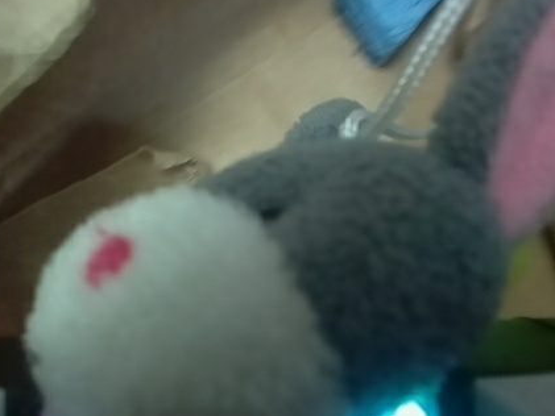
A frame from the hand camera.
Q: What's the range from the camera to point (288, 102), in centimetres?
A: 15.3cm
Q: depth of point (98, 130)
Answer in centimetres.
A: 14.8cm
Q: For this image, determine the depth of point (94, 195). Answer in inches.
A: 5.8in
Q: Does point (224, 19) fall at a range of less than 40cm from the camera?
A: yes
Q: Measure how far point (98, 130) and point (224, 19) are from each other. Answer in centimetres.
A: 5.9cm
